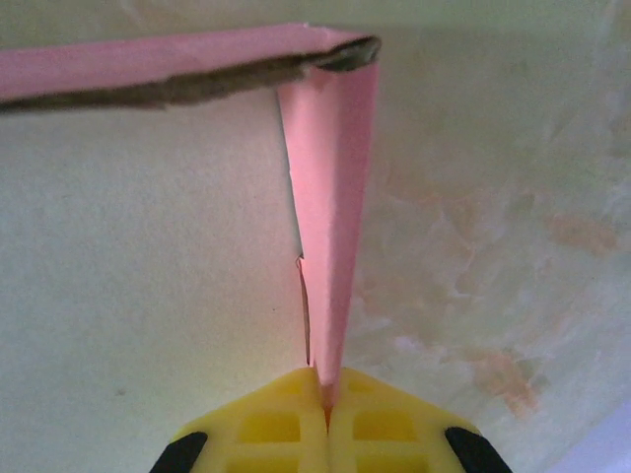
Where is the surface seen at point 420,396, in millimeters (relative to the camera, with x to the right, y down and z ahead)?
(41, 64, 154)

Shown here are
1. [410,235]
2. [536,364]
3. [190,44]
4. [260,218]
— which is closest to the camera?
[190,44]

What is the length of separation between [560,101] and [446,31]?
0.048 metres

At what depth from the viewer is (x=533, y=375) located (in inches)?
8.32

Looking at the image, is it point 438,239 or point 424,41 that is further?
point 438,239

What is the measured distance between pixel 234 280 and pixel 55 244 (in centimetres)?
3.2

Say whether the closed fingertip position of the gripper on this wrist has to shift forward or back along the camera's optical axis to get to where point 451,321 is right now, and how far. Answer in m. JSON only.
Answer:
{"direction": "forward", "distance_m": 0.041}

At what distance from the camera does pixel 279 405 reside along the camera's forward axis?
0.072m

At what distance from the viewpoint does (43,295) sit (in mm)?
64

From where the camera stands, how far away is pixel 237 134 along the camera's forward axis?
0.065m

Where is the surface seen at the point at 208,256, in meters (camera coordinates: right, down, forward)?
(-0.021, 0.004, 0.075)

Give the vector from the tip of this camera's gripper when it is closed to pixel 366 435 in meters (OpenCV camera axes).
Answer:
(0.007, 0.001, -0.021)

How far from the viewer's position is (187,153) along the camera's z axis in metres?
0.063

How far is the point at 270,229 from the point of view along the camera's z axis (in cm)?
7.9

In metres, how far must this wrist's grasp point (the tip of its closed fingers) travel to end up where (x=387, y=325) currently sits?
0.032

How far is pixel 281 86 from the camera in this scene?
65 millimetres

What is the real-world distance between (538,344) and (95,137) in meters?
0.206

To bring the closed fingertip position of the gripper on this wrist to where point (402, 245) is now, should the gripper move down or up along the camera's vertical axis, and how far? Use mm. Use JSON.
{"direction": "up", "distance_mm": 34}

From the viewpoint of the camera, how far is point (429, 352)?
0.139 meters

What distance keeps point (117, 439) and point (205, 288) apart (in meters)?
0.045

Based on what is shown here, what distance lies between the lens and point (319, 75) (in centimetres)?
6.1

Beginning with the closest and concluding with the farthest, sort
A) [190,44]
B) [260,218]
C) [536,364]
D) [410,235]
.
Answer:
[190,44] → [260,218] → [410,235] → [536,364]

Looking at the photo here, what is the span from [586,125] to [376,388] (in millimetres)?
99

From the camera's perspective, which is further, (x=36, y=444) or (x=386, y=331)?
(x=386, y=331)

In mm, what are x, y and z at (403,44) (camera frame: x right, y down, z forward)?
(16, -36, 71)

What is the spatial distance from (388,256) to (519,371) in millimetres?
143

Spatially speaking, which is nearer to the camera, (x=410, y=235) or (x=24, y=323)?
(x=24, y=323)
